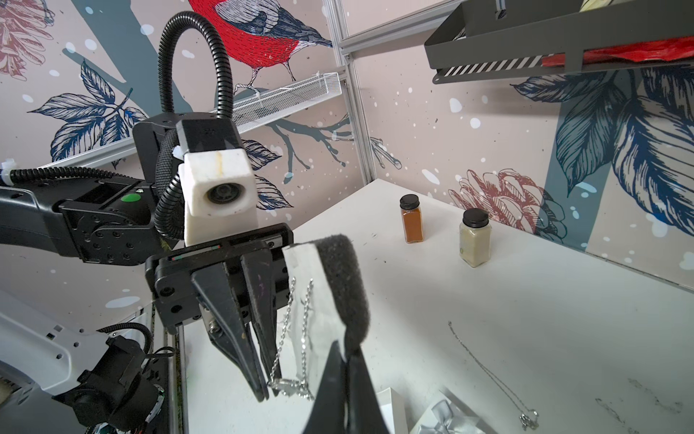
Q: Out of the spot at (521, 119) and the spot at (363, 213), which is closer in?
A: the spot at (521, 119)
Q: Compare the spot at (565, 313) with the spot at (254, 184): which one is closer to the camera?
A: the spot at (254, 184)
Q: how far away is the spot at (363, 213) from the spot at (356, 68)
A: 0.423 metres
